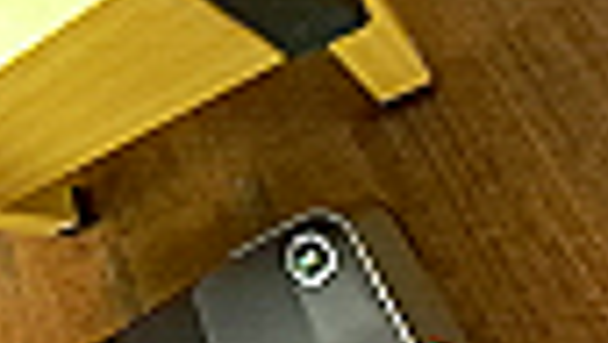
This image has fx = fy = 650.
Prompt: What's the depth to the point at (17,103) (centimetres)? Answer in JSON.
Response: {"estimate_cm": 34.2}

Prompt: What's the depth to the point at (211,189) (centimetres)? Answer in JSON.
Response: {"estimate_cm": 114.0}

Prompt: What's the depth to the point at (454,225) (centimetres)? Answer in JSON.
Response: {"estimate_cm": 96.6}

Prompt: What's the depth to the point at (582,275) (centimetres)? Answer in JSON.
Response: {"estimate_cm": 90.1}

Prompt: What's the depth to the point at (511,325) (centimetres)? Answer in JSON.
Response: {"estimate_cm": 92.4}

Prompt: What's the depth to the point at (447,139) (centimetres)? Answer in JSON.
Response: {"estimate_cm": 98.4}

